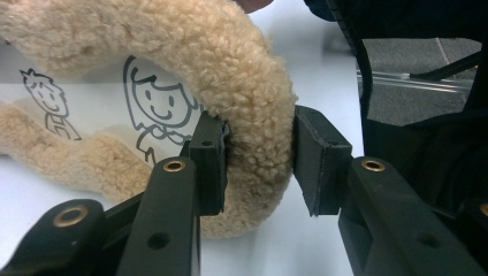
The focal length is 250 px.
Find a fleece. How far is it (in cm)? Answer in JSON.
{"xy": [197, 36], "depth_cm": 7.8}
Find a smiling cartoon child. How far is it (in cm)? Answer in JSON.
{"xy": [46, 93], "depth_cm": 13.4}
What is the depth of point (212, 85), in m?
0.084
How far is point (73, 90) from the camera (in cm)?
12.4
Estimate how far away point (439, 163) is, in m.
0.247
